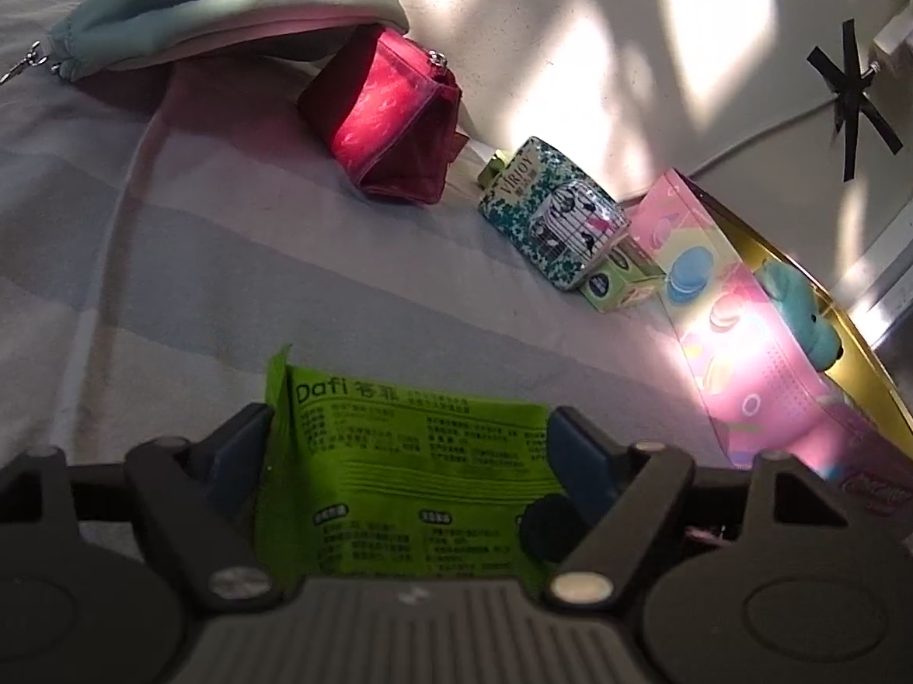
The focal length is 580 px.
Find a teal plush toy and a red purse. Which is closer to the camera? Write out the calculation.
Teal plush toy: pixel (805, 318), depth: about 30.2 cm
Red purse: pixel (393, 116), depth: about 27.4 cm
Comparison: 27.4 < 30.2
Closer to the camera: red purse
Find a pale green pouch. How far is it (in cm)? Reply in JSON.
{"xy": [222, 12], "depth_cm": 20.7}
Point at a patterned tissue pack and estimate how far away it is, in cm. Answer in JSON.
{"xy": [548, 217], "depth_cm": 31.9}
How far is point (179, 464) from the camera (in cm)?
9.0
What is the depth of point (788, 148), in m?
0.499
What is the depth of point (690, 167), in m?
0.507
